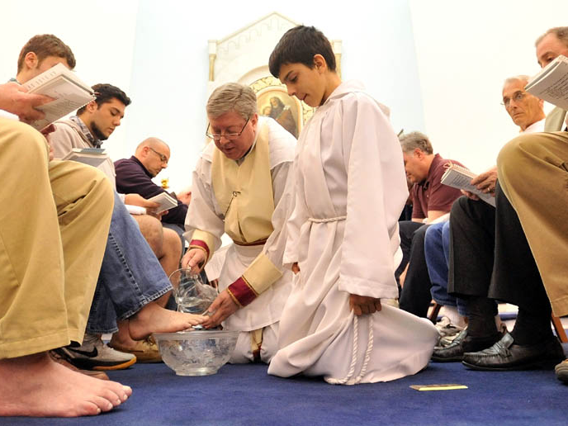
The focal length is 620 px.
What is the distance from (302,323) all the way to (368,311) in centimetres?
29

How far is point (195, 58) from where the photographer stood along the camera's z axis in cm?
856

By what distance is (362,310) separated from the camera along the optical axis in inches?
80.8

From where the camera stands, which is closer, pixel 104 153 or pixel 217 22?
pixel 104 153

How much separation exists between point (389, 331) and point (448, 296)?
4.19 ft

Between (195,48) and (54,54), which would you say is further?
(195,48)

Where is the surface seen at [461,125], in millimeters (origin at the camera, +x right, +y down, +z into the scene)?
(2109, -1042, 7371)

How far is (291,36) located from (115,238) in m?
0.98

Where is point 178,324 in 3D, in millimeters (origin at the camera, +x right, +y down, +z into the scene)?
(-346, 368, 2063)

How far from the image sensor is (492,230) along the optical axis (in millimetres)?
2581

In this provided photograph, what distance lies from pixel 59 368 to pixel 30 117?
2.52 feet

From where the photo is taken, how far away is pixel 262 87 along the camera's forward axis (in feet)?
26.7

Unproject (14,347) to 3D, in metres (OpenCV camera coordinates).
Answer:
(-0.59, 0.29, 1.38)

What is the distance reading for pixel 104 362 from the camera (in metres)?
2.39

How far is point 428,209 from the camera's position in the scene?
13.8 ft

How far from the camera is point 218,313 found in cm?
280

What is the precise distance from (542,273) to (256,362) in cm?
148

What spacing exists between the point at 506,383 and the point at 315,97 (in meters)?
1.21

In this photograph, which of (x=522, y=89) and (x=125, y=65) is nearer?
(x=522, y=89)

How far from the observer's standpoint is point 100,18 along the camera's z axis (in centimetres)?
739

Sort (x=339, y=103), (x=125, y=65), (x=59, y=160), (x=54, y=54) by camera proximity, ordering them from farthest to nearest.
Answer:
(x=125, y=65) → (x=54, y=54) → (x=339, y=103) → (x=59, y=160)

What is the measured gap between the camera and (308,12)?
8636 millimetres

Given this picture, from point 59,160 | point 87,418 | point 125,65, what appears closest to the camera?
point 87,418
